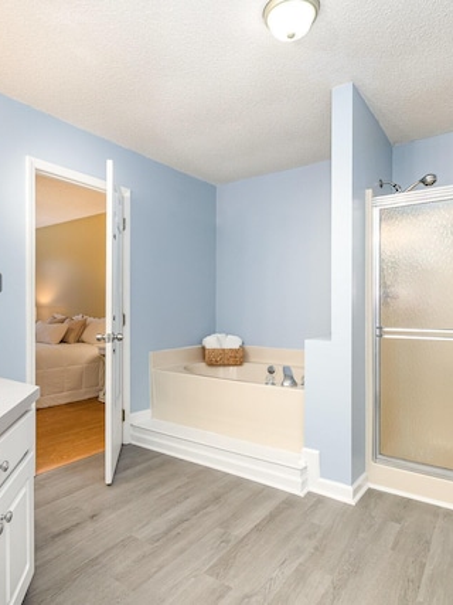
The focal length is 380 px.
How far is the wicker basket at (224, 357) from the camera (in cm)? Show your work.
Edges: (203, 358), (244, 356)
True size ≈ 39.9 cm
Apparent size = √((244 − 203)² + (358 − 356)²) = 41 px
Depth = focal length × true size / apparent size = 380 × 39.9 / 41 = 369.8 cm
